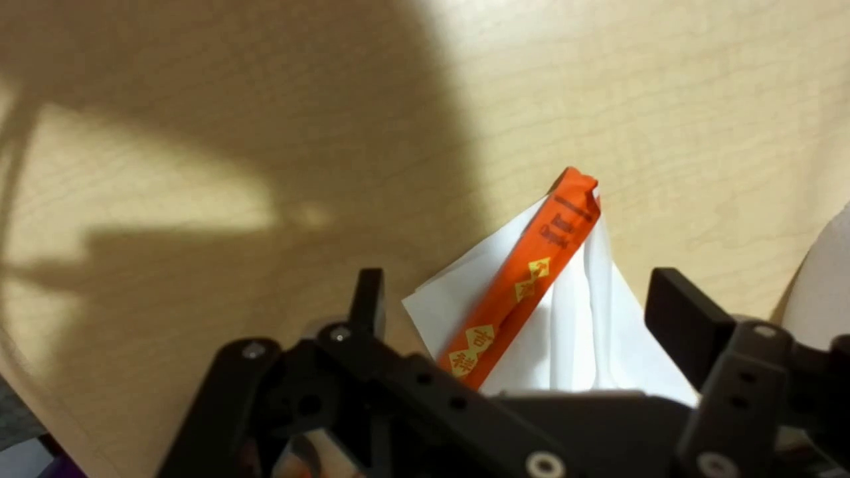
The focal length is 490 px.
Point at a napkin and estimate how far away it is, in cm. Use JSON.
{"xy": [586, 347], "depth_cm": 25.6}
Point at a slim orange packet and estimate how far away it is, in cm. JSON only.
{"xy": [562, 223], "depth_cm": 22.8}
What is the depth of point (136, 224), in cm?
21.2
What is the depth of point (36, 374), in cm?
22.7
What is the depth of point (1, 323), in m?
0.218
